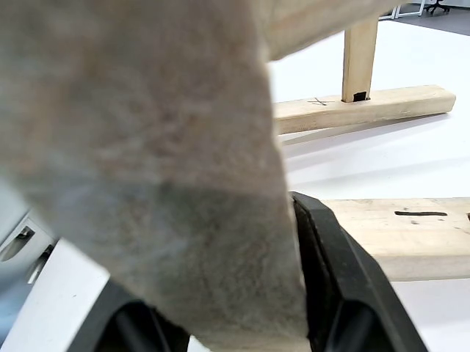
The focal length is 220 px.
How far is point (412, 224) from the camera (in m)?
0.107
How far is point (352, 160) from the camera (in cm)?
19.8
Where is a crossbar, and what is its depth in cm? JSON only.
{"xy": [360, 50], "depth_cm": 20.9}
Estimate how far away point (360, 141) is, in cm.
21.8
